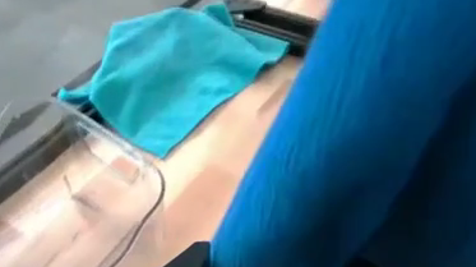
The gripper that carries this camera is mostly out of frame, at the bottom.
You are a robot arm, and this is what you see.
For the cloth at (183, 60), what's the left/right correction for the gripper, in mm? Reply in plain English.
Centering the tool tip on the cloth at (183, 60) calls for a sideways translation of 68 millimeters to the left.

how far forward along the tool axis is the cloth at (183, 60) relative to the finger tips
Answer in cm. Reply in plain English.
Measured along the approach axis, the fingertips are short of the cloth at (183, 60) by 43.9 centimeters.

